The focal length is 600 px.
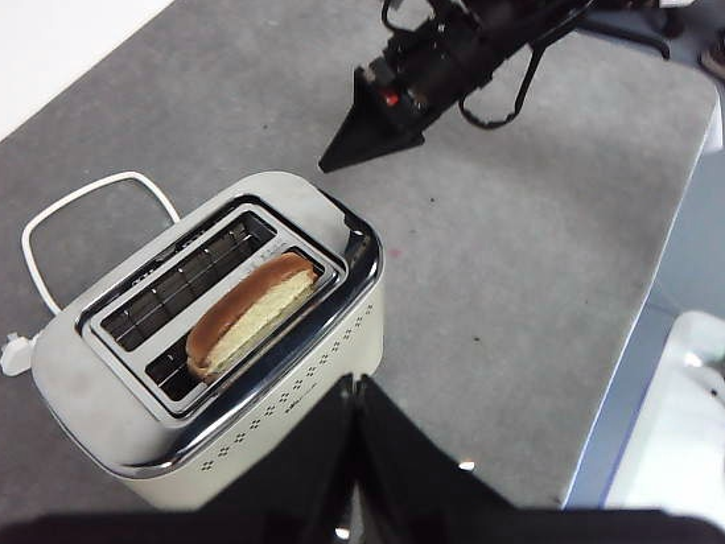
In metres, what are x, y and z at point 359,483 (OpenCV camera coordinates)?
(-0.001, 0.040, 0.114)

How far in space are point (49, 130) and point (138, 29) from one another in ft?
0.757

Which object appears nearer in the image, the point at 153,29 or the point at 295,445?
the point at 295,445

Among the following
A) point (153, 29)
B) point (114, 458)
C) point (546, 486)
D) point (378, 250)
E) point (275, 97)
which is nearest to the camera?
point (114, 458)

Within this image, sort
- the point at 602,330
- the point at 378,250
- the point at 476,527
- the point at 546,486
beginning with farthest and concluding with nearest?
1. the point at 602,330
2. the point at 546,486
3. the point at 378,250
4. the point at 476,527

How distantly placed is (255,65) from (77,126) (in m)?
0.257

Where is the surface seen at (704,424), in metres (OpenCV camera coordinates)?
(0.317, 0.142, 0.563)

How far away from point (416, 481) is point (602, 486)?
0.526m

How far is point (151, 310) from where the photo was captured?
45.1cm

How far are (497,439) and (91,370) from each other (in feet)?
1.163

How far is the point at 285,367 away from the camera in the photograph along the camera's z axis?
1.329ft

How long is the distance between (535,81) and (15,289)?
70.4 cm

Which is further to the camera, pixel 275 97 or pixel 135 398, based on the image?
pixel 275 97

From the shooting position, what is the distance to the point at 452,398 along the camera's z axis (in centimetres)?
58.0

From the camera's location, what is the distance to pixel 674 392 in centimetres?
58.3

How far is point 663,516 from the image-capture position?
0.185 feet

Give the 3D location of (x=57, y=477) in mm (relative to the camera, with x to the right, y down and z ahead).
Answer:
(-277, 187, 544)

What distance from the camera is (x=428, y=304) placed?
0.639 m

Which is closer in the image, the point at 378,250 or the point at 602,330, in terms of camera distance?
the point at 378,250

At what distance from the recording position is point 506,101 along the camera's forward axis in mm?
815

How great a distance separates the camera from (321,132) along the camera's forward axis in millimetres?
785

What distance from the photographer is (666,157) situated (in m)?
0.750

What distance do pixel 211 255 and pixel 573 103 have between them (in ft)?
1.840
